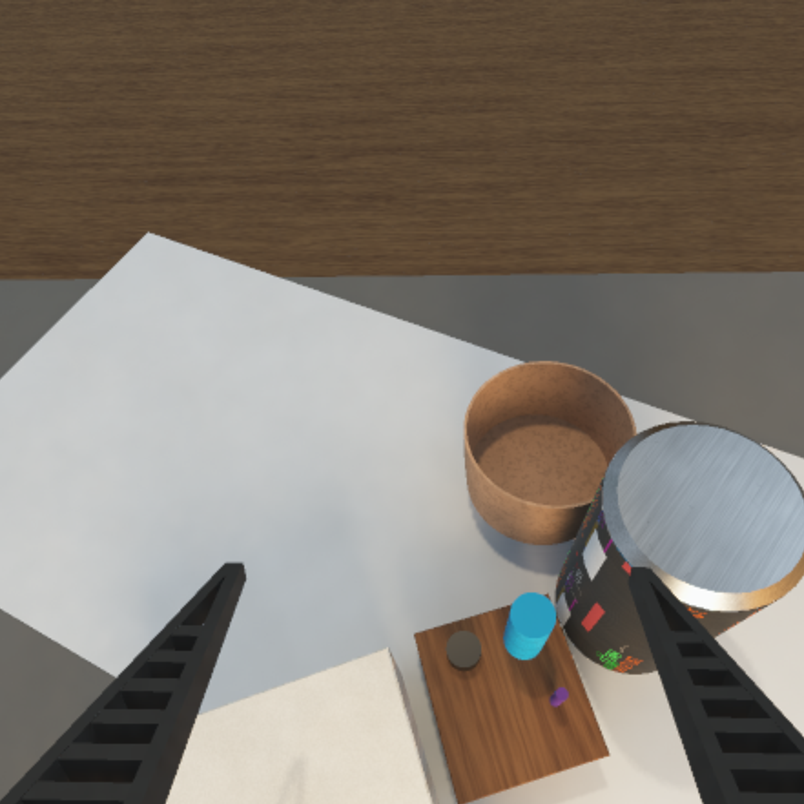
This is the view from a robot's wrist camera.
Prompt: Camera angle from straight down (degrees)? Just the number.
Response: 34

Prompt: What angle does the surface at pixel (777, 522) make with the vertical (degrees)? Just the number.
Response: 90

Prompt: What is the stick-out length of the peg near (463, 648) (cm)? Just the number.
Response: 0.9

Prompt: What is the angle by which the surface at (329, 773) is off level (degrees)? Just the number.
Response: 0

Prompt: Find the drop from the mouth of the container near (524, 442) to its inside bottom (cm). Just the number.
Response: 4.6

